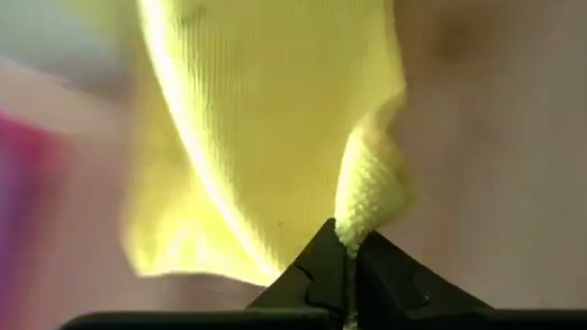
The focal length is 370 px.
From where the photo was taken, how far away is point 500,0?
0.24 meters

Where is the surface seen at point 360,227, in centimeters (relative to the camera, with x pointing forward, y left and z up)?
(9.3, -1.7, -1.6)

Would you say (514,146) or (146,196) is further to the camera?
(146,196)

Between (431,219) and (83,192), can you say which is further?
(83,192)

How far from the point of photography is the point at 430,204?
0.24m

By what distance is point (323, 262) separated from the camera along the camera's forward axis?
0.245ft

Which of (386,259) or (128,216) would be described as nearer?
(386,259)

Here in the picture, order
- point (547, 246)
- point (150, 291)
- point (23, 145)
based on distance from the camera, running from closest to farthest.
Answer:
point (547, 246)
point (150, 291)
point (23, 145)

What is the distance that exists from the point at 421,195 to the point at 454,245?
39 millimetres

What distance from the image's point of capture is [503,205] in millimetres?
225

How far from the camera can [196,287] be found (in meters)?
0.29

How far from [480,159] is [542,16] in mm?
105

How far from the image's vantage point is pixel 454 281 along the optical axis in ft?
0.75

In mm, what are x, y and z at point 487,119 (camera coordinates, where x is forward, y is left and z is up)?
(235, -130, 30)

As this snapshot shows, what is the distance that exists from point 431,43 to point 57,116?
0.34 meters

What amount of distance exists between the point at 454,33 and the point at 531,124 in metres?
0.08

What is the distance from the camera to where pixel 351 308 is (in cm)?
8.9

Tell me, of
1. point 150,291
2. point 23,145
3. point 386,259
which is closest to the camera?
point 386,259

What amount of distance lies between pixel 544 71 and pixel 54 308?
0.43m

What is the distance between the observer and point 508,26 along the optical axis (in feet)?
0.78

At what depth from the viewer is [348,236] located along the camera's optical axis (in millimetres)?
89

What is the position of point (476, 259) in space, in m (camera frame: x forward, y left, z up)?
(0.226, -0.118, -0.062)

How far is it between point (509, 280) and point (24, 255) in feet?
1.34
